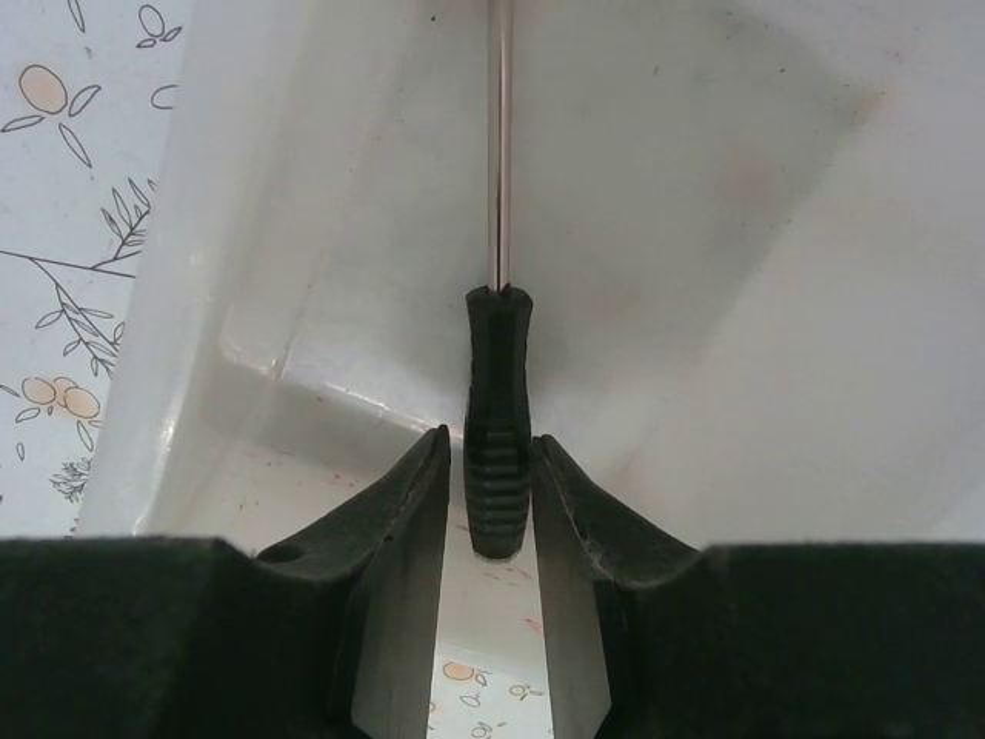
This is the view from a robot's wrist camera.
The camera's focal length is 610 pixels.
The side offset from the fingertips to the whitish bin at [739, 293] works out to 6 cm right.
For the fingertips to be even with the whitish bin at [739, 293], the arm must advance 3 cm.
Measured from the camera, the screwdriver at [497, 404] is 14 cm away.
